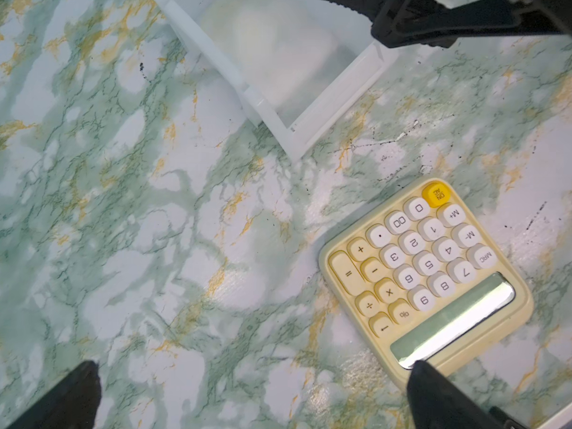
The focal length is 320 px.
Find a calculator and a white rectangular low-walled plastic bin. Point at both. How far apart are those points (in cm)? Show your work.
Calculator: at (434, 295), depth ≈ 25.5 cm
White rectangular low-walled plastic bin: at (295, 52), depth ≈ 30.5 cm
Difference in the image plane ≈ 22.9 cm
Depth difference = 30.5 - 25.5 = 5.0 cm
Distance = sqrt(difference in the image plane^2 + depth difference^2) = sqrt(22.9^2 + 5.0^2) = 23.4 cm
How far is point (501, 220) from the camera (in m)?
0.274
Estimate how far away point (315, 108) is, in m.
0.257
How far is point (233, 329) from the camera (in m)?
0.295
